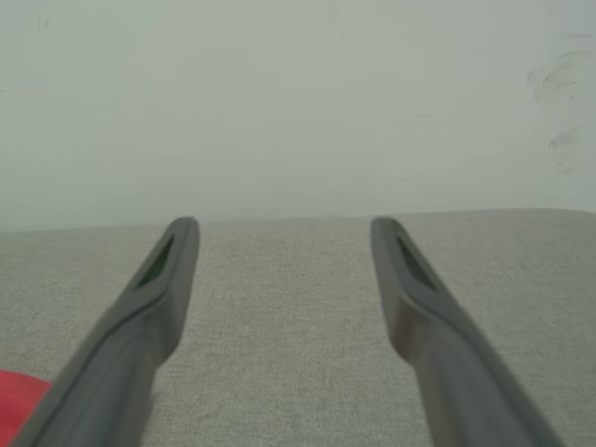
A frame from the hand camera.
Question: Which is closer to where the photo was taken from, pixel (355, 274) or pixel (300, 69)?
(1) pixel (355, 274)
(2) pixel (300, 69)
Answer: (1) pixel (355, 274)

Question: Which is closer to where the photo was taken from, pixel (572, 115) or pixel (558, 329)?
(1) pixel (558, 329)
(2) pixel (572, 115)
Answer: (1) pixel (558, 329)

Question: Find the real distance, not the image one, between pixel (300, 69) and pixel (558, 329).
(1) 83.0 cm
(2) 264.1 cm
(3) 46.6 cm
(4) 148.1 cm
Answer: (3) 46.6 cm

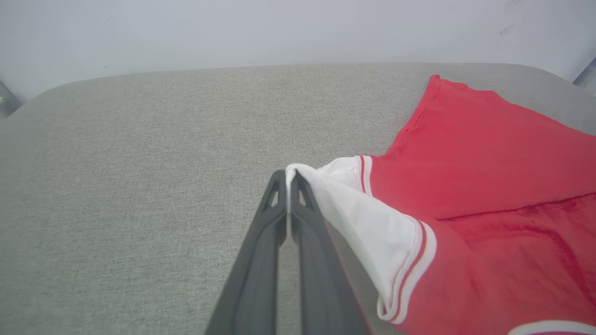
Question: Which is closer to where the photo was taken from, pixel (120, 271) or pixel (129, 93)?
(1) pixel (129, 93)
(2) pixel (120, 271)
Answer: (2) pixel (120, 271)

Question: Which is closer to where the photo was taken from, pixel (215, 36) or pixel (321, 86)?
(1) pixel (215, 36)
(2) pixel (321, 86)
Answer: (2) pixel (321, 86)

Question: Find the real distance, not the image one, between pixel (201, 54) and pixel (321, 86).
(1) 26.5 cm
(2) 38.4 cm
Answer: (2) 38.4 cm

